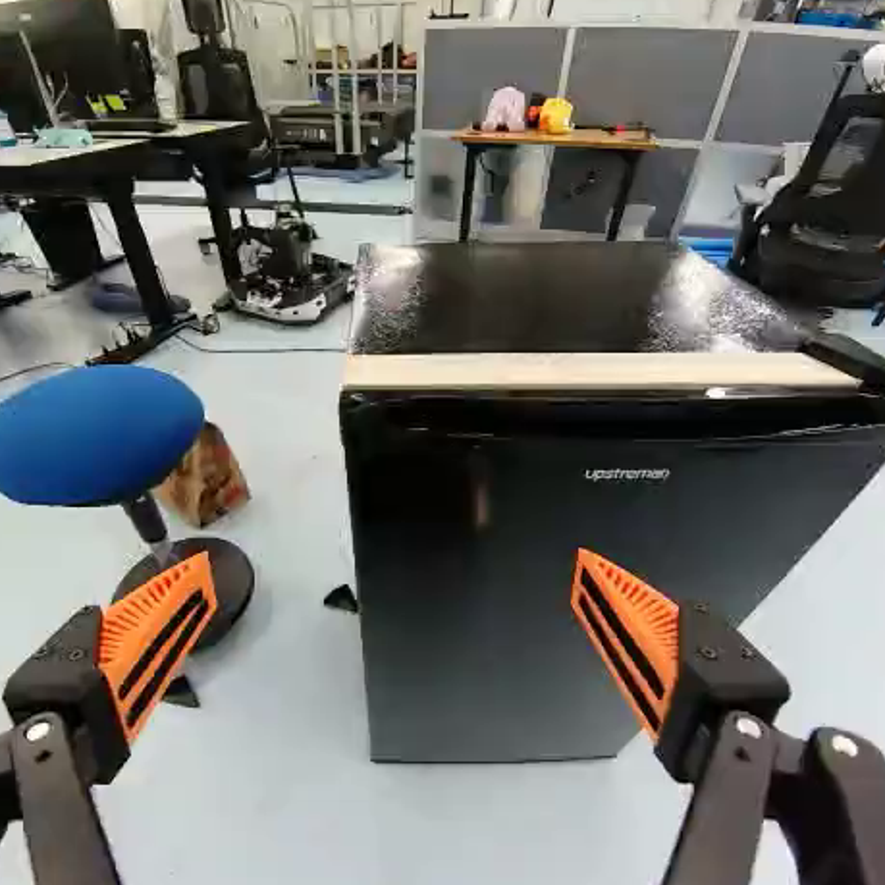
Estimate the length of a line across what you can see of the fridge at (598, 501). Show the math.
Physical size ~ 45.5 cm
Endpoints: (349, 501), (853, 501)
Size in pixels = 853 - 349 = 504 px
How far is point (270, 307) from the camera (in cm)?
220.5
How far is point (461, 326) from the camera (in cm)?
44.6
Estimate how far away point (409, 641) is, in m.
0.560
